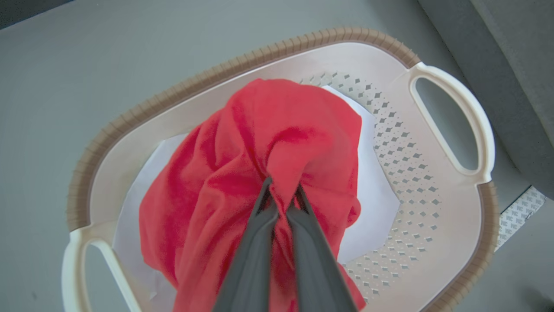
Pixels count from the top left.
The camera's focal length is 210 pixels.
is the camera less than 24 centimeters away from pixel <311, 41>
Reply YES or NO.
YES
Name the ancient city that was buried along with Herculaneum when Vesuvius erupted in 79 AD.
Pompeii
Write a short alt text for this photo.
A gripper holds a bunched red cloth over a pale laundry basket on a grey floor.
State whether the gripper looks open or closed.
Closed or nearly closed, pinching something
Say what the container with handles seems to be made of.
It seems to be made of molded plastic.
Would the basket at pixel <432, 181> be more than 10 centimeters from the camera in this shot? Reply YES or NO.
YES
